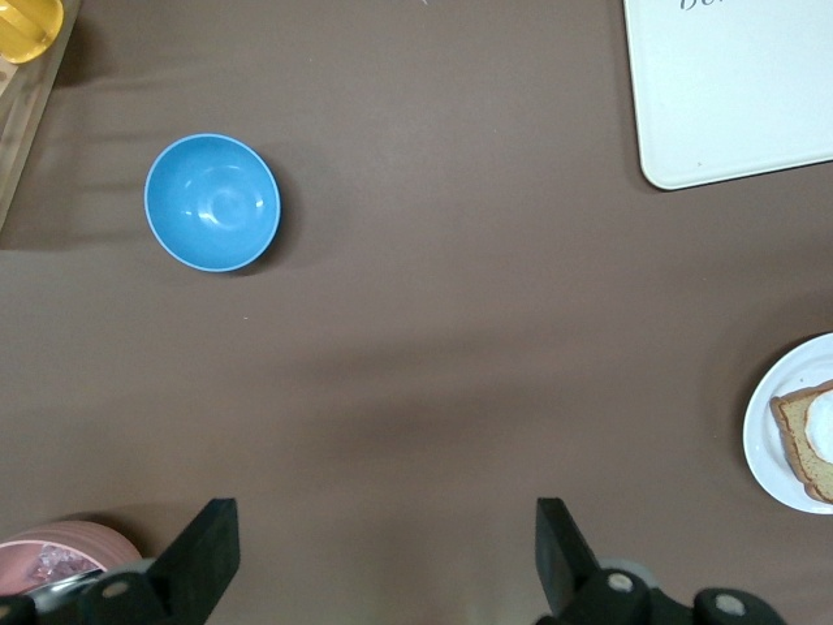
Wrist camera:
The blue bowl at pixel column 212, row 198 appears at a camera distance of 54.1 centimetres.
Measured from the camera, the plate at pixel column 808, row 365 is 58.0 centimetres away.
The estimated width of the blue bowl at pixel column 212, row 198 is 13.3 centimetres.
